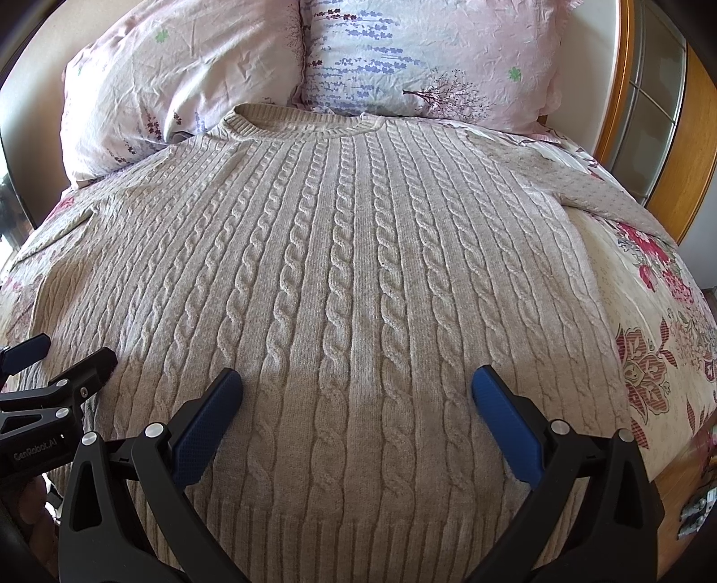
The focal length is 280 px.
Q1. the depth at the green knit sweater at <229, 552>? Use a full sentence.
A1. I can't find the green knit sweater in this picture.

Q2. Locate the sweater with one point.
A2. <359, 269>

